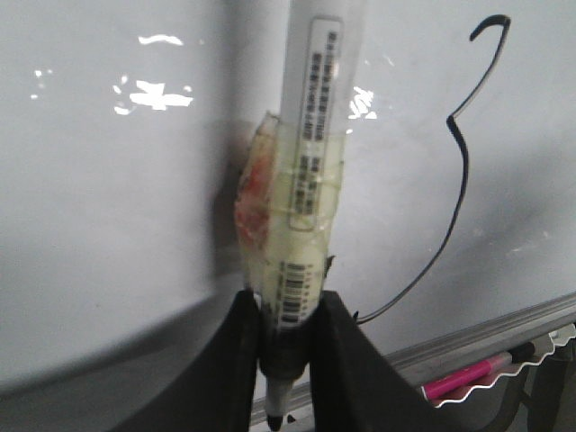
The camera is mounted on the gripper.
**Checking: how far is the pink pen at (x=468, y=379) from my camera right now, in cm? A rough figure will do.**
Estimated at 41 centimetres.

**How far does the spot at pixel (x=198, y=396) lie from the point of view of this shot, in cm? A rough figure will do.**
7 centimetres or so.

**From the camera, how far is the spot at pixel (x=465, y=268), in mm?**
Close to 196 millimetres.

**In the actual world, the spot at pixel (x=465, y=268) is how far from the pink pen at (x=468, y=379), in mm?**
roughly 262 millimetres

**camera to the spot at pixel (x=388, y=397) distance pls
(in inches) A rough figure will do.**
Looks like 3 inches.

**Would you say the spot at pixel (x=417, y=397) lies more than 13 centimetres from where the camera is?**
no

